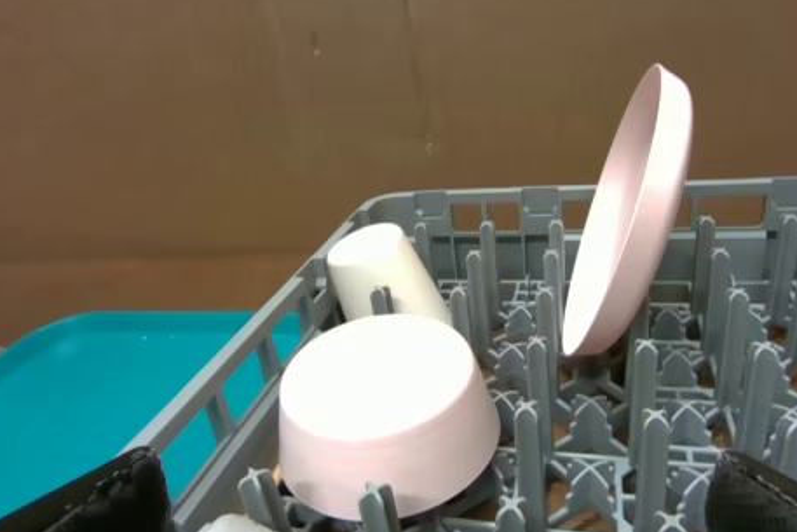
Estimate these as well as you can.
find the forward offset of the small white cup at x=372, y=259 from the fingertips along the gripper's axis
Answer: 27.0cm
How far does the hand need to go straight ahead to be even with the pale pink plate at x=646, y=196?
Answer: 17.5cm
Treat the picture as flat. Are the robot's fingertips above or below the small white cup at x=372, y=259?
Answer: Below
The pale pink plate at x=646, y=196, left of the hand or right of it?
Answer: Right
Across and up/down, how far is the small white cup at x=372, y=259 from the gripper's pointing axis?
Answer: Left by 4.3cm and down by 7.5cm
